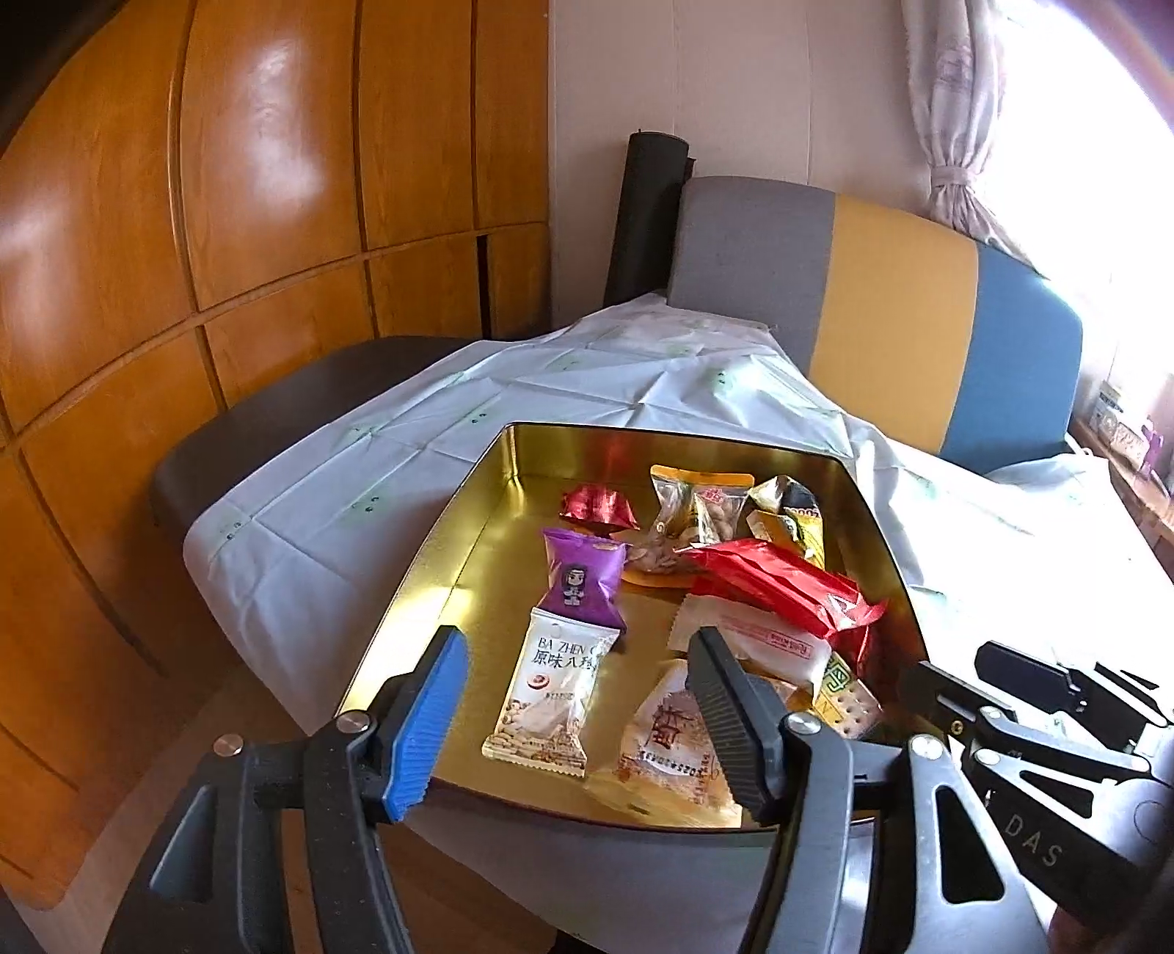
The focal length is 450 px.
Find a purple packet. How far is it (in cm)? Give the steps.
Position in the image: (585, 564)
Opposite edges: (581, 621), (586, 535)
Apparent size = √((586 - 581)² + (621 - 535)²) = 86 px
Physical size ≈ 5.2 cm
Depth = focal length × physical size / apparent size = 450 × 5.2 / 86 = 27.2 cm
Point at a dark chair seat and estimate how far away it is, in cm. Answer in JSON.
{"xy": [210, 461], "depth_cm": 43.4}
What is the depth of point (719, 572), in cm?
23.5
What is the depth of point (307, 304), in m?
0.675
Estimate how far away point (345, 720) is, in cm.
7.3
